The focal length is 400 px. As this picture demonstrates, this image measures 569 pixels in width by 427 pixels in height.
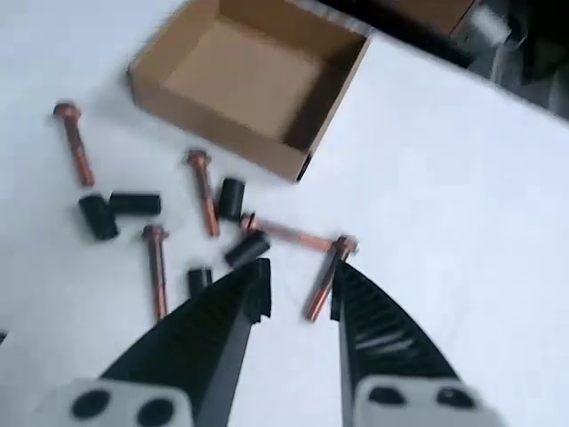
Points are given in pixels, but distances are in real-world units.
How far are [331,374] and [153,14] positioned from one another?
33.0 centimetres

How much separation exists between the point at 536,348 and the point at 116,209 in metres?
0.333

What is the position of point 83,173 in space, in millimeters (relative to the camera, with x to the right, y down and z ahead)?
(-143, -25, 293)

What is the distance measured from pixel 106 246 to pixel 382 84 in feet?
0.896

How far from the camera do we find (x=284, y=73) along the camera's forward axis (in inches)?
14.04

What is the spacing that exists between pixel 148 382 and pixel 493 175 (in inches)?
13.99

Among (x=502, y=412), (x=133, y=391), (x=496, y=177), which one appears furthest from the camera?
(x=496, y=177)

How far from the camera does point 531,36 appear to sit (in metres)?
1.359

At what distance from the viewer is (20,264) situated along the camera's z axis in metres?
0.270

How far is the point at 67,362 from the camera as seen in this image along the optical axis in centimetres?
25.6

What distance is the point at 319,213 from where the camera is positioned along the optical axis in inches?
12.46

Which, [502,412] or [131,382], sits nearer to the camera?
[131,382]

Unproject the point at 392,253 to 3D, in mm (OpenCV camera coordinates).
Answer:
(88, 36, 316)

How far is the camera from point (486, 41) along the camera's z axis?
1309 millimetres

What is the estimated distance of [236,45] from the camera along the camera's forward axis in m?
0.358

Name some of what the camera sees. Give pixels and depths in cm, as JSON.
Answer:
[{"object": "mating sleeve", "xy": [246, 249], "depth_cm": 28.4}]

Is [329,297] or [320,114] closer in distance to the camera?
[329,297]

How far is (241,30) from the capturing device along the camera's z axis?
1.197ft
